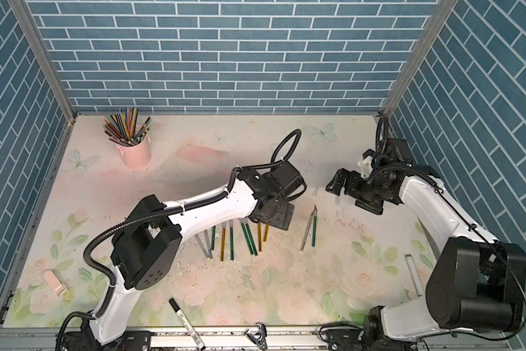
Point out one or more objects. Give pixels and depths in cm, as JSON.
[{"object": "silver carving knife capped", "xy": [303, 242], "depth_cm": 91.9}, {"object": "pink metal pencil cup", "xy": [138, 156], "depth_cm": 102.4}, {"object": "pink eraser", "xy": [57, 286], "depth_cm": 81.5}, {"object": "coloured pencils bundle", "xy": [121, 126], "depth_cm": 100.0}]
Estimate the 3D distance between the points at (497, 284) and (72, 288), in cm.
86.8
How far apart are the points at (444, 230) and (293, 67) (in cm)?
73.2
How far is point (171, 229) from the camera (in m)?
0.498
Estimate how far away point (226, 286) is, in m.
0.845
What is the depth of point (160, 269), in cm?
51.0
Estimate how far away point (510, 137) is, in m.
0.742
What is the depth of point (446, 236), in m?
0.490
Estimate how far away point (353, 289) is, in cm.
84.6
